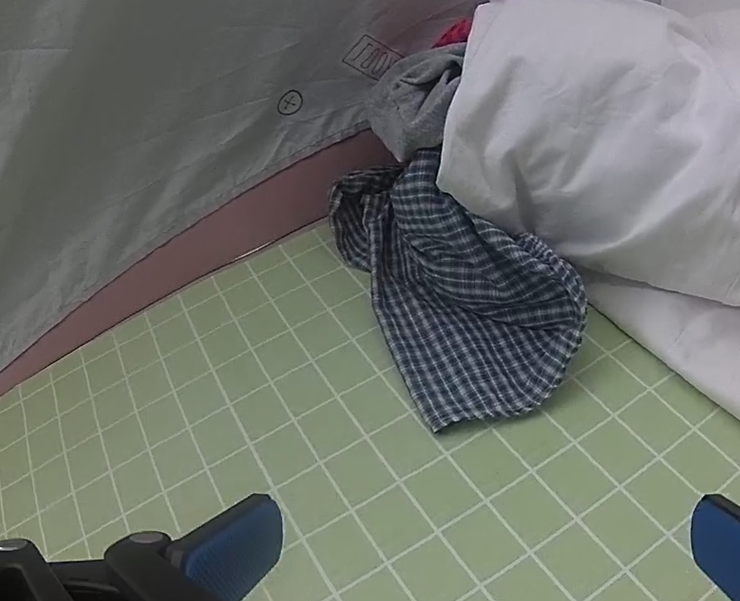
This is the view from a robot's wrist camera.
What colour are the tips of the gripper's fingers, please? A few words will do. Dark blue
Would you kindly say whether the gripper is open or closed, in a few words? It is open
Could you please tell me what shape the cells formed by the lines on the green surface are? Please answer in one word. Square
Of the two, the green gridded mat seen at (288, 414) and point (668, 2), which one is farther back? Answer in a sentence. Of the green gridded mat seen at (288, 414) and point (668, 2), the one farther from the camera is point (668, 2).
